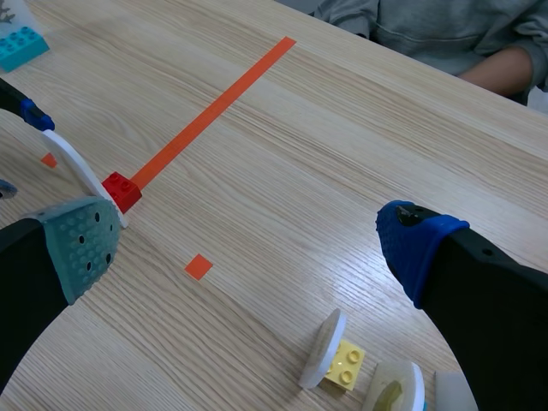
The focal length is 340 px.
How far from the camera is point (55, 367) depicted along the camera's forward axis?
0.899 feet

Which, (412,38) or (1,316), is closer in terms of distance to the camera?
(1,316)

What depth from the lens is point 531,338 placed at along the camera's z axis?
2.44 inches

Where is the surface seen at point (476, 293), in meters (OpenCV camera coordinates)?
(0.045, 0.020, 0.075)

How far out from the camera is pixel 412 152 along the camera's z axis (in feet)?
1.257

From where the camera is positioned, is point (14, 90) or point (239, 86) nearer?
point (14, 90)

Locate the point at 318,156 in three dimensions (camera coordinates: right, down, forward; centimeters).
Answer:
(4.4, -5.4, 37.9)

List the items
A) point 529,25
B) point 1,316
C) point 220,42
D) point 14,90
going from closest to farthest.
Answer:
point 1,316, point 14,90, point 220,42, point 529,25

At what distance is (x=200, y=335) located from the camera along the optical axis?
0.289 m

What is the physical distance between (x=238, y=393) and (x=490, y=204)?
1.021ft

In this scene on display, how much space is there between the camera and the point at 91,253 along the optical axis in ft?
0.326

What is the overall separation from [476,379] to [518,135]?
0.419m

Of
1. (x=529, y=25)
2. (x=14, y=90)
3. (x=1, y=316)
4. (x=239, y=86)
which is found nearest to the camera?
(x=1, y=316)

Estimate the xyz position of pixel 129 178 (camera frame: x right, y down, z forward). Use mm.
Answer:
(-162, -27, 361)

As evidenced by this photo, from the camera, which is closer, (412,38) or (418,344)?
(418,344)

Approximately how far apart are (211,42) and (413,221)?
0.459 meters

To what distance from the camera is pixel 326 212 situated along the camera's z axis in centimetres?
34.6

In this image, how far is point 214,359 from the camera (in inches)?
11.03

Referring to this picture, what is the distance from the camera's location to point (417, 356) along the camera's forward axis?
0.283 meters

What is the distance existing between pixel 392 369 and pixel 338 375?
0.041 meters

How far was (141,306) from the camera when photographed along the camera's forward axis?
0.299 m

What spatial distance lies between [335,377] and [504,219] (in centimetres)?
24.1

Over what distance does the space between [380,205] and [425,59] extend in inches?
17.44
